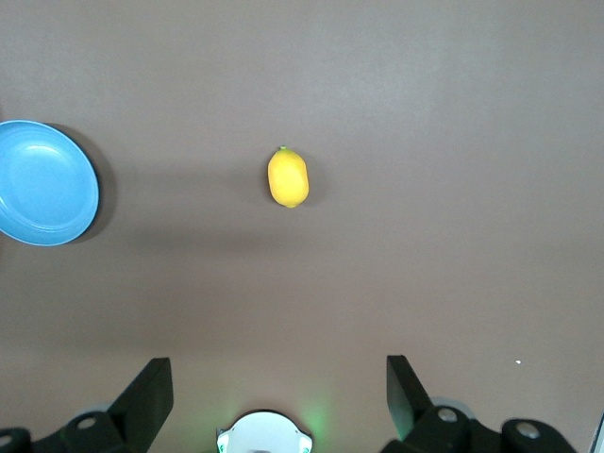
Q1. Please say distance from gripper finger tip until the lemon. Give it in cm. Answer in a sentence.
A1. The gap is 39.1 cm.

